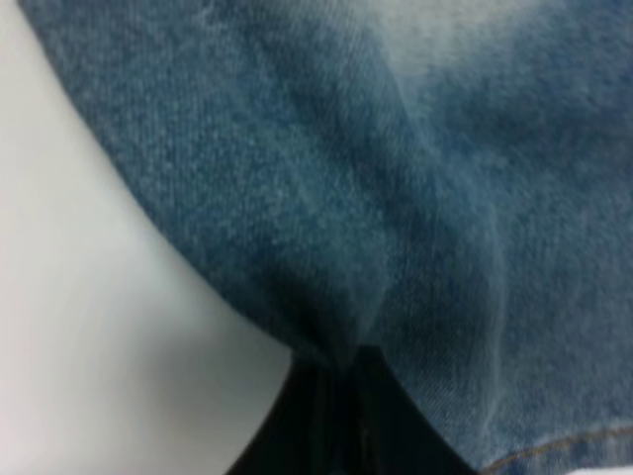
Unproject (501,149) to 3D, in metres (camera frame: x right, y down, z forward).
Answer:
(0.042, -0.020, 0.138)

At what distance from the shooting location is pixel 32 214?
0.435 feet

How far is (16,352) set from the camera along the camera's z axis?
147 mm

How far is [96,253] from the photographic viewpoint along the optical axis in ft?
0.452

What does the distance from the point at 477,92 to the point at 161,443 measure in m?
0.120

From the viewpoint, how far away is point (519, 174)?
0.139 meters

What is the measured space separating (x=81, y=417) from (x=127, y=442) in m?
0.014

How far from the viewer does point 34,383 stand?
0.494 feet

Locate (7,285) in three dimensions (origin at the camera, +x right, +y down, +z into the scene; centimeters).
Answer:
(-7.1, 1.1, 14.0)

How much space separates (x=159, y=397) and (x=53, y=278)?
0.134 feet

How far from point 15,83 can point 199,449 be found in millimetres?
102

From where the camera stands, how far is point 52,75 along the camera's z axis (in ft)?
0.391

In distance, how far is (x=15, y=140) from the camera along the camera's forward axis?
0.412ft

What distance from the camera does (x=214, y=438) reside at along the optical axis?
0.164m

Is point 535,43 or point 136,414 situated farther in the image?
point 136,414

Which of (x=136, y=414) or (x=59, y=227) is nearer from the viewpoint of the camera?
(x=59, y=227)

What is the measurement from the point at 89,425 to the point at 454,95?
0.122 metres

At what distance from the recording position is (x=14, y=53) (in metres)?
0.118

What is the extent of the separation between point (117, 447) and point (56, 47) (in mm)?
102

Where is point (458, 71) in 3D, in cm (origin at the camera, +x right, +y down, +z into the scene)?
(3.0, -3.6, 13.2)
